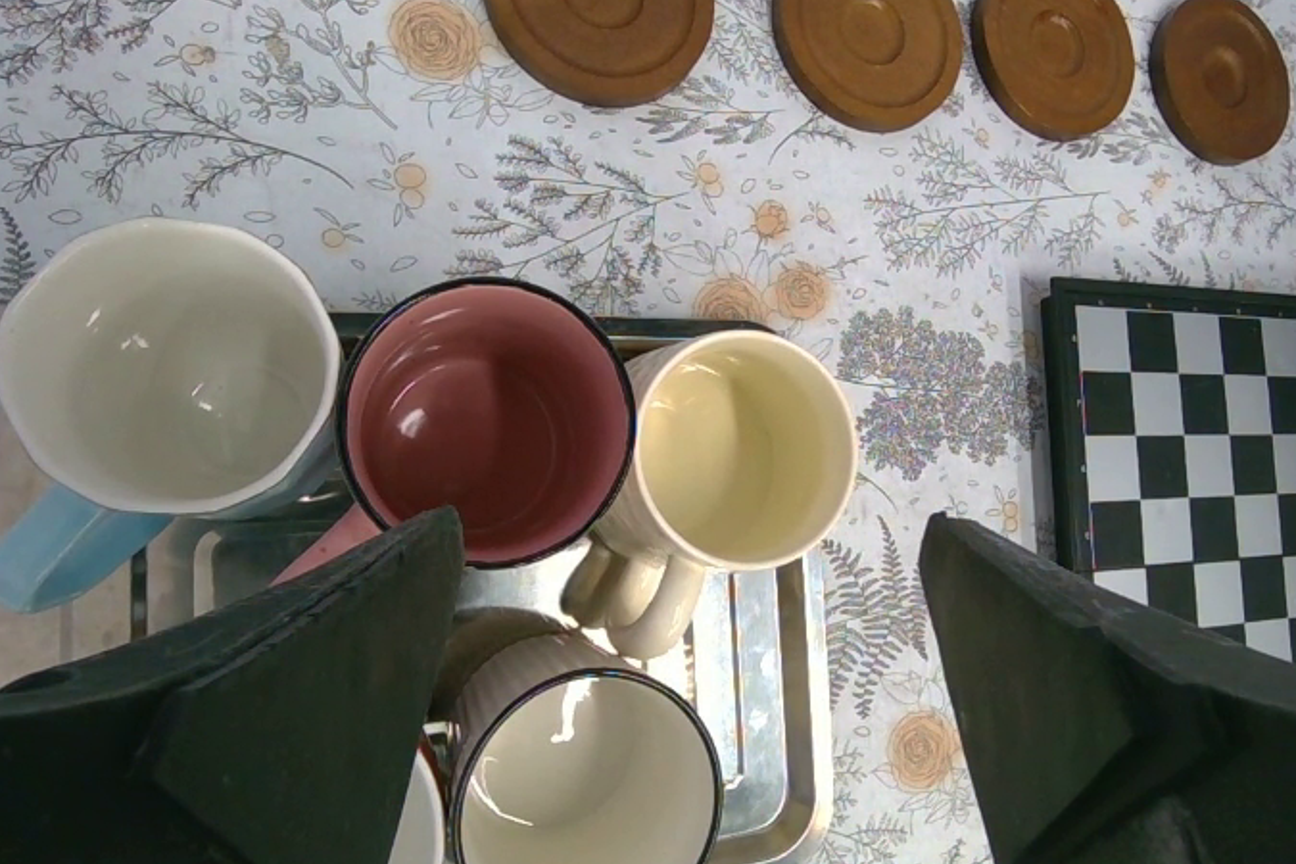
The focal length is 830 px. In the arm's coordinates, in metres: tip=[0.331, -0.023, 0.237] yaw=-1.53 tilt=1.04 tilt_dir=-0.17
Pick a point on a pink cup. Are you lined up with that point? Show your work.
Pink cup: at (486, 406)
Where the gripper would land if lowered vertically: (578, 539)
Offset right in the image ≈ -0.019 m
Offset up in the image ≈ 0.058 m
Image right, in the arm's axes = (cos(yaw), sin(yaw)) = (cos(-1.53), sin(-1.53)) = (0.041, -0.999)
Image up, in the arm's axes = (-sin(yaw), cos(yaw)) = (0.999, 0.041)
Move = offset right × image right + offset up × image up = -0.019 × (0.041, -0.999) + 0.058 × (0.999, 0.041) = (0.057, 0.021) m
Goal = tip + move = (0.331, -0.023) + (0.057, 0.021) = (0.388, -0.002) m
Distance to move = √(0.057² + 0.021²) = 0.061 m
Lined up (within 0.02 m)? 0.061 ≥ 0.02, so no
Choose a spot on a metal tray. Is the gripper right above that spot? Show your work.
Metal tray: at (747, 665)
Where the gripper would land if lowered vertically: (578, 539)
Offset right in the image ≈ 0.105 m
Offset up in the image ≈ -0.058 m
Image right, in the arm's axes = (cos(yaw), sin(yaw)) = (cos(-1.53), sin(-1.53)) = (0.041, -0.999)
Image up, in the arm's axes = (-sin(yaw), cos(yaw)) = (0.999, 0.041)
Move = offset right × image right + offset up × image up = 0.105 × (0.041, -0.999) + (-0.058) × (0.999, 0.041) = (-0.054, -0.107) m
Goal = tip + move = (0.331, -0.023) + (-0.054, -0.107) = (0.277, -0.130) m
Distance to move = √((-0.054)² + (-0.107)²) = 0.120 m
Lined up (within 0.02 m)? 0.120 ≥ 0.02, so no
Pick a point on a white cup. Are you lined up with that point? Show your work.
White cup: at (736, 492)
Where the gripper would land if lowered vertically: (578, 539)
Offset right in the image ≈ 0.093 m
Offset up in the image ≈ 0.022 m
Image right, in the arm's axes = (cos(yaw), sin(yaw)) = (cos(-1.53), sin(-1.53)) = (0.041, -0.999)
Image up, in the arm's axes = (-sin(yaw), cos(yaw)) = (0.999, 0.041)
Move = offset right × image right + offset up × image up = 0.093 × (0.041, -0.999) + 0.022 × (0.999, 0.041) = (0.026, -0.092) m
Goal = tip + move = (0.331, -0.023) + (0.026, -0.092) = (0.357, -0.115) m
Distance to move = √(0.026² + (-0.092)²) = 0.096 m
Lined up (within 0.02 m)? 0.096 ≥ 0.02, so no
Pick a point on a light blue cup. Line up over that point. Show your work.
Light blue cup: at (164, 352)
Where the gripper would land if lowered vertically: (578, 539)
Offset right in the image ≈ -0.131 m
Offset up in the image ≈ 0.064 m
Image right, in the arm's axes = (cos(yaw), sin(yaw)) = (cos(-1.53), sin(-1.53)) = (0.041, -0.999)
Image up, in the arm's axes = (-sin(yaw), cos(yaw)) = (0.999, 0.041)
Move = offset right × image right + offset up × image up = -0.131 × (0.041, -0.999) + 0.064 × (0.999, 0.041) = (0.059, 0.133) m
Goal = tip + move = (0.331, -0.023) + (0.059, 0.133) = (0.390, 0.110) m
Distance to move = √(0.059² + 0.133²) = 0.145 m
Lined up already (within 0.02 m)? 0.145 ≥ 0.02, so no
